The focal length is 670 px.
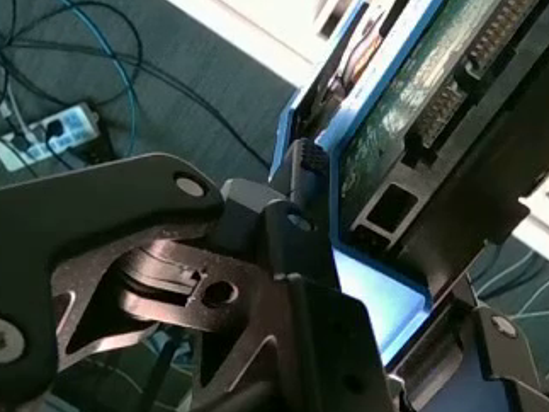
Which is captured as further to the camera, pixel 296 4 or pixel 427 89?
pixel 296 4

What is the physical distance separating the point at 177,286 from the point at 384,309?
0.048 m

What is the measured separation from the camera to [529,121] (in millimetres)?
122

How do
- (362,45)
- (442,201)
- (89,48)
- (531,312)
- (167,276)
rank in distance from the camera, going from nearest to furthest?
(167,276), (442,201), (362,45), (89,48), (531,312)

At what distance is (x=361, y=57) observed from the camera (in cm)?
20.2

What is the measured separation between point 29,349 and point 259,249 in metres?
0.051

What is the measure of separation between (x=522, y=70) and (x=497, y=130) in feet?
0.037

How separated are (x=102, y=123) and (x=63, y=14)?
22.2cm

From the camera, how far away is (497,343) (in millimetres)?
122

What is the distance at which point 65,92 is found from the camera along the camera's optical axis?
4.606 ft

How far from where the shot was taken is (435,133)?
12.9cm

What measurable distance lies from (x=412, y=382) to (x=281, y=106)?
4.095ft

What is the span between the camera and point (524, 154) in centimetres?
12.5

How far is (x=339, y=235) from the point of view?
138mm

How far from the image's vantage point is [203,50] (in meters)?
1.328

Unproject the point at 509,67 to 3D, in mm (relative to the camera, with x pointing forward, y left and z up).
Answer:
(120, -42, 25)

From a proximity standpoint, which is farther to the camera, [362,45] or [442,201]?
[362,45]

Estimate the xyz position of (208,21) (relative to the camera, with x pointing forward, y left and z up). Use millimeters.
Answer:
(449, 43, 119)

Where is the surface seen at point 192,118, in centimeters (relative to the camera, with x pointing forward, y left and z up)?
(139.2, 16.4, 17.6)

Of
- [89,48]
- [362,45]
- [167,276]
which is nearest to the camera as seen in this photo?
[167,276]

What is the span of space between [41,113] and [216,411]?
4.756ft

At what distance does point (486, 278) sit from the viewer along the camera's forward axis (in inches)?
57.73

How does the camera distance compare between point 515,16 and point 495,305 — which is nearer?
point 515,16
